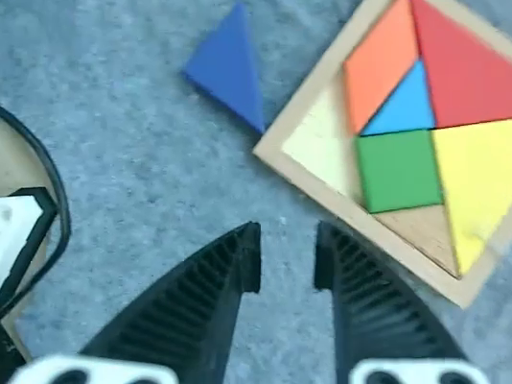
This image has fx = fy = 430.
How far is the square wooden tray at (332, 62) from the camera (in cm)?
20.5
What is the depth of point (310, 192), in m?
0.20
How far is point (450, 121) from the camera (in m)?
0.20
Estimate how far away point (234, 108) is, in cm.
19.8
